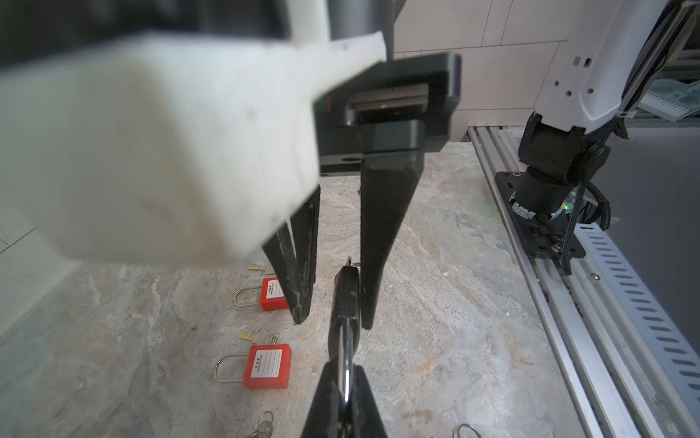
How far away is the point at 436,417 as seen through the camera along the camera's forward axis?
0.241 m

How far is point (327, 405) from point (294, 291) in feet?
0.192

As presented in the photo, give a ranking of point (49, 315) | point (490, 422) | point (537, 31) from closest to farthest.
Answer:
point (490, 422) → point (49, 315) → point (537, 31)

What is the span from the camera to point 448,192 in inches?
18.89

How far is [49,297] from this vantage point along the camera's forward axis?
393 millimetres

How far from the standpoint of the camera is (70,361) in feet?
1.034

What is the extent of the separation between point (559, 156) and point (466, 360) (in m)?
0.278

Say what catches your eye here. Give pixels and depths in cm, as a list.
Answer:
- black padlock [345,296]: 11.0 cm

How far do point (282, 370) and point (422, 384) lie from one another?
0.495 ft

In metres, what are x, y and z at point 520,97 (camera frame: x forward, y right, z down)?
(0.584, 0.439, -0.301)

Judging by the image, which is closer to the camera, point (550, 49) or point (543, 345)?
point (543, 345)

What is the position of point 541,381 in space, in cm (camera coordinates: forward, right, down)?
(25.3, 21.2, 14.5)

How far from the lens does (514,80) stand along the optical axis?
1.851 ft

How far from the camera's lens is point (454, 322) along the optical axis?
0.991 ft

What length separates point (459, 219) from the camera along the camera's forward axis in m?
0.426

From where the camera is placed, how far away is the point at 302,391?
26.6cm

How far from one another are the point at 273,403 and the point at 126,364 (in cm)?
20.1

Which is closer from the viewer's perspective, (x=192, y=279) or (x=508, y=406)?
(x=508, y=406)
